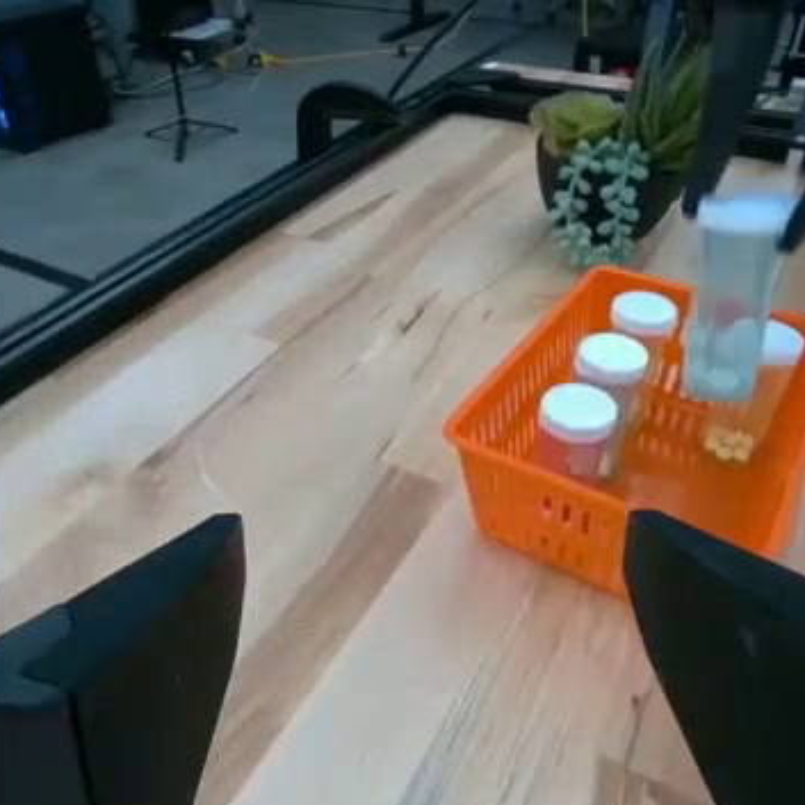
Along the tool axis, the bottle at (580,409) sits beyond the tool tip by 14.7 centimetres.
Of the basket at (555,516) and the round white cap at (610,352), the one closer to the gripper's fingertips is the basket.
The lateral shift required before the jaws line up with the bottle at (580,409) is 6.1 centimetres right.
